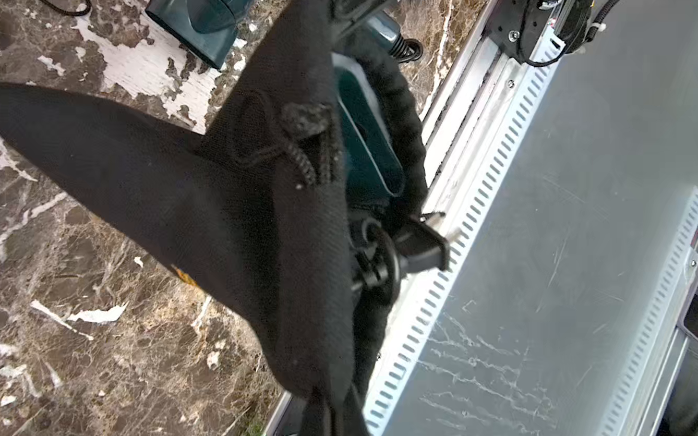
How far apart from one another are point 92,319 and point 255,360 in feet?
0.49

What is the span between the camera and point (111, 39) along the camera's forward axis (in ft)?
0.94

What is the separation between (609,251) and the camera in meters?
0.54

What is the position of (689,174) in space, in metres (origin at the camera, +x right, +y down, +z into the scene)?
(0.549, -0.067, 0.594)

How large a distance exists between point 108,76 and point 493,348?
50.9 cm

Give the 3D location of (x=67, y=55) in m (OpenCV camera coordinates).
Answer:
(-0.239, -0.129, 0.277)

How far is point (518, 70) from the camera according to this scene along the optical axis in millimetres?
451

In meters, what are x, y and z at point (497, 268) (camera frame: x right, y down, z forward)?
(0.188, 0.059, 0.462)

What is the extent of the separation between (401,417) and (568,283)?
0.29m

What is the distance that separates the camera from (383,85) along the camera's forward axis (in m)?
0.16

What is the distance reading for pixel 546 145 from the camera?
1.569 ft

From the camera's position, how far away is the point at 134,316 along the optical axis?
0.31 meters

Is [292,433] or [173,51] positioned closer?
[173,51]

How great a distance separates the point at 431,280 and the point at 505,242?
117mm

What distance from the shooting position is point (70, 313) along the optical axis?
29.3 cm

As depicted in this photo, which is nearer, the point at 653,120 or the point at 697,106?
the point at 653,120

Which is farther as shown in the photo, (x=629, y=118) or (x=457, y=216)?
(x=629, y=118)

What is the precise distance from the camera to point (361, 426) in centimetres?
7.8

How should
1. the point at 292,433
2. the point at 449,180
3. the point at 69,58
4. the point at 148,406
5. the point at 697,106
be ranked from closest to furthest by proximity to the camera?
the point at 69,58, the point at 148,406, the point at 292,433, the point at 449,180, the point at 697,106

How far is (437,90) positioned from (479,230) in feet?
0.55

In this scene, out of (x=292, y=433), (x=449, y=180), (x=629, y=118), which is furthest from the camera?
(x=629, y=118)

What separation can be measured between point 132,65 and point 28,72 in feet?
0.25

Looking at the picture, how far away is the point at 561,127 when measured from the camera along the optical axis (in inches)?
19.13
